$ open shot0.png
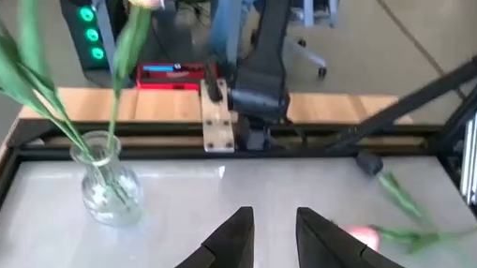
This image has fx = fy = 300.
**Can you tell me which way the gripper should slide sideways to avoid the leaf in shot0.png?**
right

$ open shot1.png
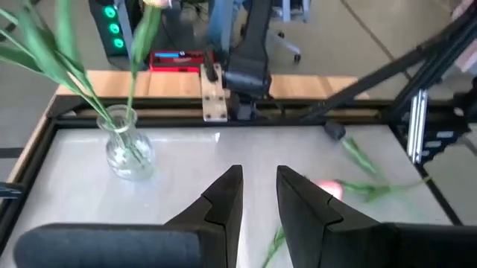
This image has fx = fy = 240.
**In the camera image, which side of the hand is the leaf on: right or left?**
left

